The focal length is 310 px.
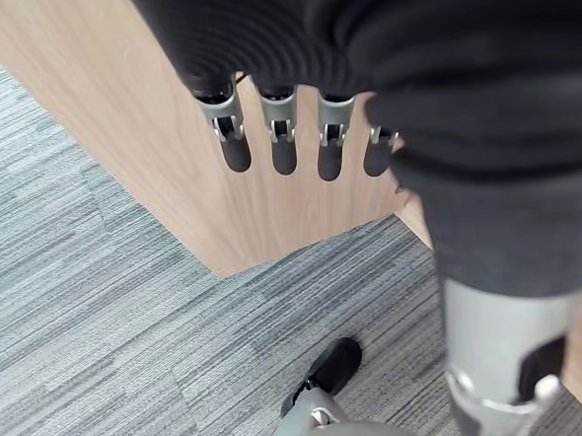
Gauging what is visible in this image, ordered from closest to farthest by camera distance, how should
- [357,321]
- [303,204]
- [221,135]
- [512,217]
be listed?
[512,217]
[221,135]
[303,204]
[357,321]

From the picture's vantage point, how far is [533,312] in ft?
0.212

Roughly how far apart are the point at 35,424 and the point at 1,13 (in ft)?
2.147

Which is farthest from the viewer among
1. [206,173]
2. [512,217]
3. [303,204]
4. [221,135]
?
[303,204]

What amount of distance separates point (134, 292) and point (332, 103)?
61.4 cm

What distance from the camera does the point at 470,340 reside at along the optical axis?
75mm

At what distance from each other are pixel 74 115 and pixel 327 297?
0.484 metres

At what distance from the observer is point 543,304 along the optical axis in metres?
0.064

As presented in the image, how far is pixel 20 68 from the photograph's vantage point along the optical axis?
0.186m

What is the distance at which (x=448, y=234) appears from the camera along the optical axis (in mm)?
66

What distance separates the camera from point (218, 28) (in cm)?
6.9

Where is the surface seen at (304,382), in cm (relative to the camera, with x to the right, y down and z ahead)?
(2.2, 27.7, 50.5)

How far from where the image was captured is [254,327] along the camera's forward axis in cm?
57.3

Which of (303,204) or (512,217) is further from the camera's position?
(303,204)

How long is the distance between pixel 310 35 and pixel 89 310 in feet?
2.319

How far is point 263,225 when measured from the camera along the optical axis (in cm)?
45.5

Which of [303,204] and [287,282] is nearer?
[303,204]

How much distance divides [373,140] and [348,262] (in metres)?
0.493

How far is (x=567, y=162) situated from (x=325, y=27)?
0.159ft

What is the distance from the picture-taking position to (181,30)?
2.83 inches

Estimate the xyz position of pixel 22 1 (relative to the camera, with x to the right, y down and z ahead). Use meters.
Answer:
(-0.136, -0.110, 0.162)

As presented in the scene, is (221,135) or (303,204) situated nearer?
(221,135)

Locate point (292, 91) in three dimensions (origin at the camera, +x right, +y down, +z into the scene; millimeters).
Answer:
(1, -62, 156)
